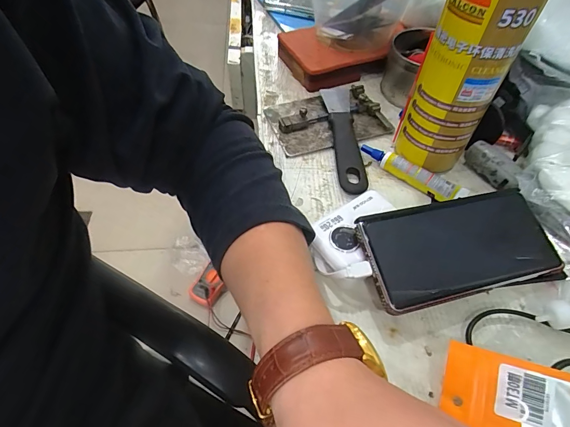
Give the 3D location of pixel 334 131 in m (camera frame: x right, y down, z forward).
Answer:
(0.054, -0.089, 0.387)

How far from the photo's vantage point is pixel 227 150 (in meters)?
0.281

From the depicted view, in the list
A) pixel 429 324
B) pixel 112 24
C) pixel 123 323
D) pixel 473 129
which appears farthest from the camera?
pixel 123 323

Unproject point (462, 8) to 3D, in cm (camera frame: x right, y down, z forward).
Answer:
(12.5, -14.5, 25.3)

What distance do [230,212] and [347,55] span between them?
12.09 inches

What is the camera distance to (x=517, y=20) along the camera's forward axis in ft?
0.794

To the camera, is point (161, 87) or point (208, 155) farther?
point (208, 155)

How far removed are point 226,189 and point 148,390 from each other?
0.741 ft

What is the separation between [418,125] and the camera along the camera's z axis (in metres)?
0.335

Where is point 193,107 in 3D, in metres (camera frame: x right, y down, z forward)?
(-0.069, -0.081, 0.272)

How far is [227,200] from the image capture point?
0.828 ft

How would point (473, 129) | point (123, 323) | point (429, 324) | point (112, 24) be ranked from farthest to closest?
point (123, 323) > point (473, 129) > point (429, 324) > point (112, 24)

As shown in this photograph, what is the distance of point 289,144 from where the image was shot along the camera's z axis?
39.0cm

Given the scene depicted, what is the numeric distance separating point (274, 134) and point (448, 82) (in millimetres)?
183

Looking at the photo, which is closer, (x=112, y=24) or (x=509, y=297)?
(x=112, y=24)

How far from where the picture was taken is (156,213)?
4.169ft

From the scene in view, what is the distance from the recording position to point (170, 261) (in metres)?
1.188

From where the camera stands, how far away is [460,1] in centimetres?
24.9

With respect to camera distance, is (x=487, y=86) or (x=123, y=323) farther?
(x=123, y=323)

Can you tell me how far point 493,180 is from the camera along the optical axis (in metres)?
0.346

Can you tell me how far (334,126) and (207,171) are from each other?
0.178 metres

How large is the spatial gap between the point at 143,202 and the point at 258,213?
1149mm

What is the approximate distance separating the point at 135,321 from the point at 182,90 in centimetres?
24.1
